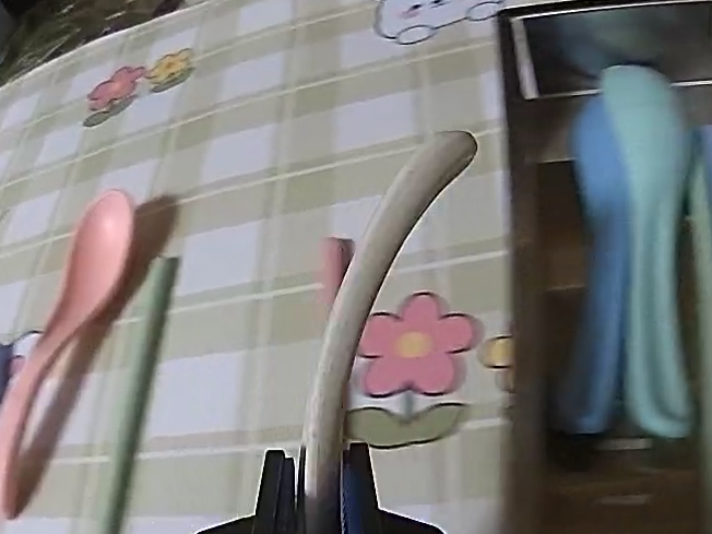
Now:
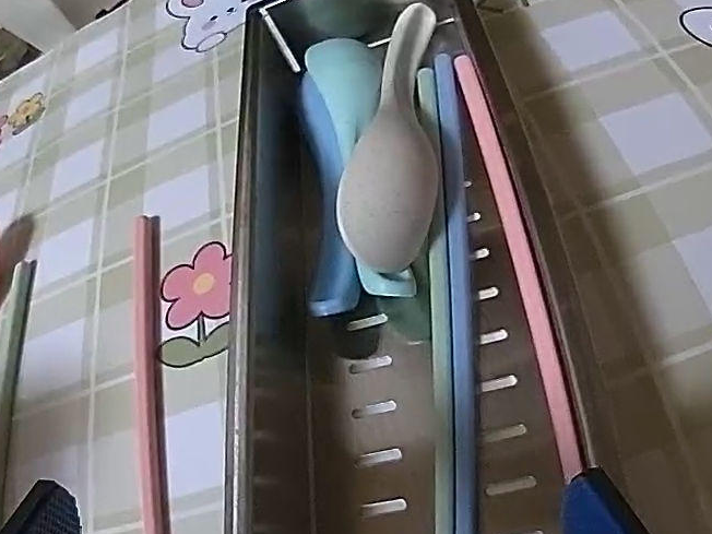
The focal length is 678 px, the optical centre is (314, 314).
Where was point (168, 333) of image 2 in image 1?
[363, 399]
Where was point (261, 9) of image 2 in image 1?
[516, 18]
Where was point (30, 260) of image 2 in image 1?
[171, 255]
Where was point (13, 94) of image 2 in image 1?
[153, 44]
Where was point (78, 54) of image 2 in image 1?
[239, 12]
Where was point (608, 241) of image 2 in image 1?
out of view
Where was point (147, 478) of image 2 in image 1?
out of view
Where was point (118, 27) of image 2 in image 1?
out of view
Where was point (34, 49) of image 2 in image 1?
out of view
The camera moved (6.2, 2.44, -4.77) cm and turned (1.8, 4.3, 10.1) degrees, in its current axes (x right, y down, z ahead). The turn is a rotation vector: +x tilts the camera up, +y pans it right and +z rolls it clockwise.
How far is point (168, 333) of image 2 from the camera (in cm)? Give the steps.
Match in image 1: (363, 399)
Lens distortion: small
With the camera's turn undone = (363, 399) rotated by (-1.8, -4.3, -10.1) degrees = (328, 415)
Parallax in x = 328 - 168 = 160 px
Pixels from centre = 328 - 314 = 14 px
Depth = (focal length * move right - pixels from centre * move ahead) / parallax = (678 * 6.2 - 14 * (-4.77)) / 160 = (4203.6 - (-66.78)) / 160 = 4270.38 / 160 = 26.7 cm
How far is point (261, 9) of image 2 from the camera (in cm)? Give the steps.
Match in image 1: (516, 18)
Lens distortion: too large to triangulate
Depth: about 28.6 cm
